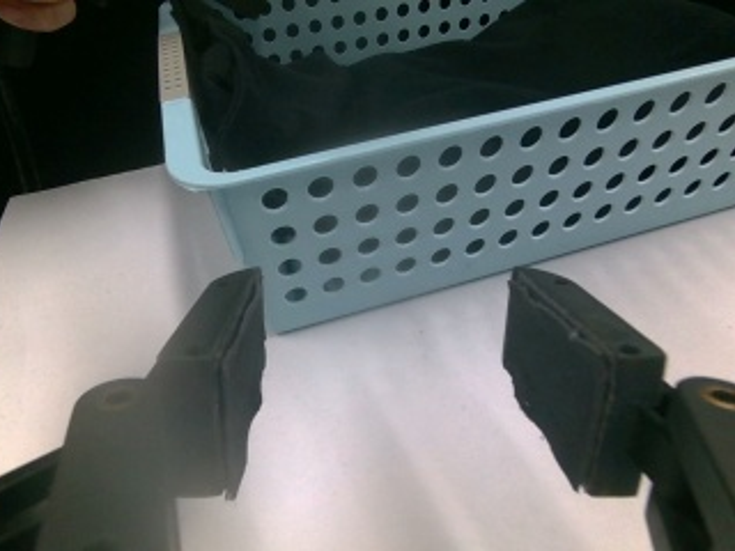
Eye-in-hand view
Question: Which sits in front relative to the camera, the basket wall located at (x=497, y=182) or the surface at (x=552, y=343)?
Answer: the surface at (x=552, y=343)

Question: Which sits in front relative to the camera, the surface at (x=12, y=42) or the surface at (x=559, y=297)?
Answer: the surface at (x=559, y=297)

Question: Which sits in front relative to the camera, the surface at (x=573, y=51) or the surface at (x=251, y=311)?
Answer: the surface at (x=251, y=311)

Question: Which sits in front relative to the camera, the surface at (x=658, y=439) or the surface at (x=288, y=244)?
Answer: the surface at (x=658, y=439)

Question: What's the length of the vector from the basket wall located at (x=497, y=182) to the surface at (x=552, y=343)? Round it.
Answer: around 11 cm

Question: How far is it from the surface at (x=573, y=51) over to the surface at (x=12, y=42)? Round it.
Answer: around 31 cm

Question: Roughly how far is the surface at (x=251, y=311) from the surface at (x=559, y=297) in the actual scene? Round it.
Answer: around 5 cm

